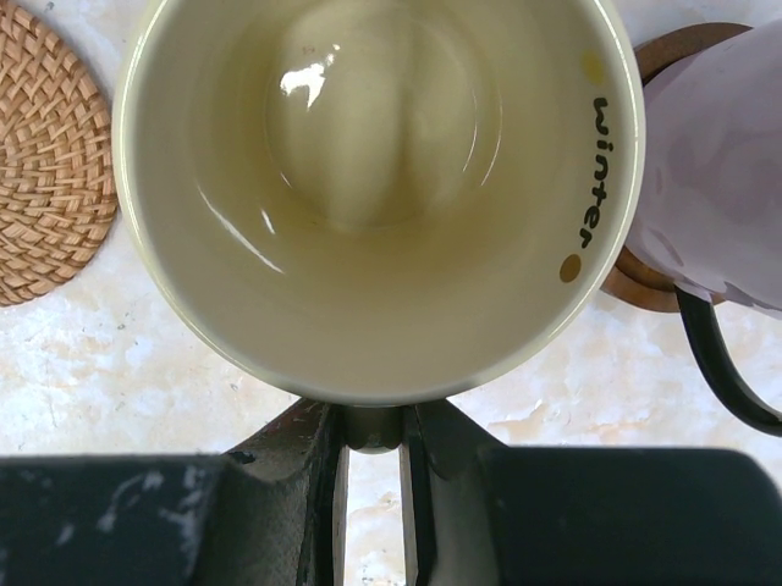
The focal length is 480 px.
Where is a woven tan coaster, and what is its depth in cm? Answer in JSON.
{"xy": [50, 183], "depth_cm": 16.1}
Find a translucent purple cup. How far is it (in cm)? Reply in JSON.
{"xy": [722, 170], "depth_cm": 12.2}
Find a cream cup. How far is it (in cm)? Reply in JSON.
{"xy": [367, 183], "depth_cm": 14.6}
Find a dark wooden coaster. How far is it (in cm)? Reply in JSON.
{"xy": [651, 283], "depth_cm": 19.4}
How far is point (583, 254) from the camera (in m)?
0.089
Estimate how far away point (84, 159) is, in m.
0.161
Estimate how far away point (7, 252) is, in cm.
16.5
